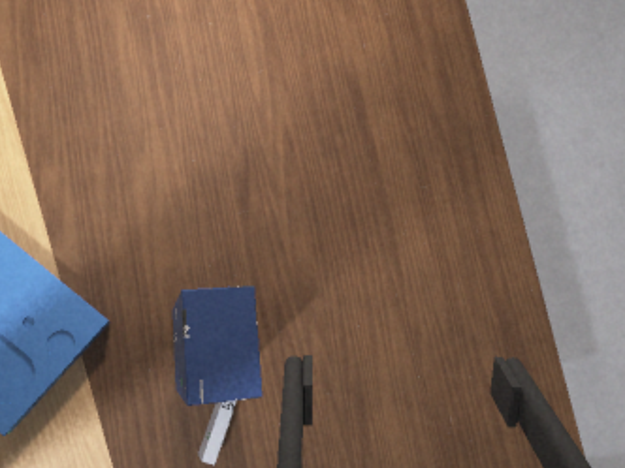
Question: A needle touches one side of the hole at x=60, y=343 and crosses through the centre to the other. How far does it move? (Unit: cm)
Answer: 2.7cm

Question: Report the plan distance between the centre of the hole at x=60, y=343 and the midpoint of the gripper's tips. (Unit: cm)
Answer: 15.5cm

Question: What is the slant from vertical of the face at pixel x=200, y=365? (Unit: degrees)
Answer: 90 deg

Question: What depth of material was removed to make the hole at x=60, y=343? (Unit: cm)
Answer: 0.3cm

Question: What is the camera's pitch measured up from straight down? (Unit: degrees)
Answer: 19 deg

